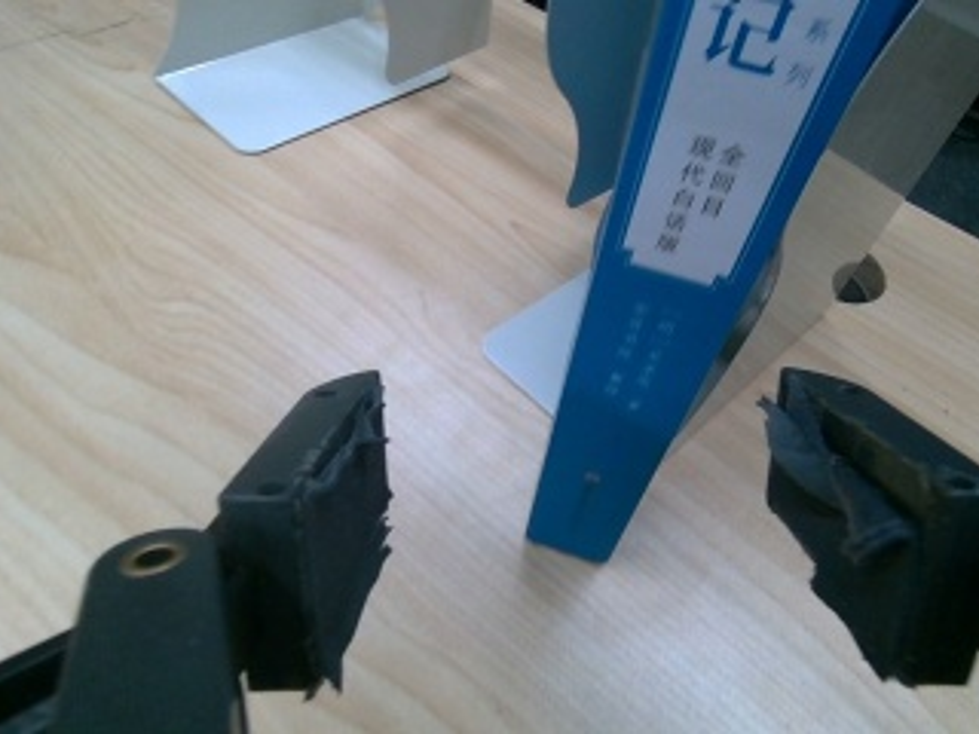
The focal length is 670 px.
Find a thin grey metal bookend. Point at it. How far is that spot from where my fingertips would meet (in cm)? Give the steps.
Where the fingertips would meet: pixel (574, 405), depth ≈ 11.2 cm
Thin grey metal bookend: pixel (276, 68), depth ≈ 36.3 cm
Ahead = object depth - fingertip depth = 36.3 - 11.2 = 25.1 cm
Right of the fingertips ≈ -14.3 cm
Down from the fingertips ≈ -17.0 cm
Distance = √(ahead² + right² + down²) = √(25.1² + (-14.3)² + (-17.0)²) = 33.5 cm
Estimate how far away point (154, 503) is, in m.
0.21
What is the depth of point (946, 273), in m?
0.33
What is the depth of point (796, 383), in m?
0.09
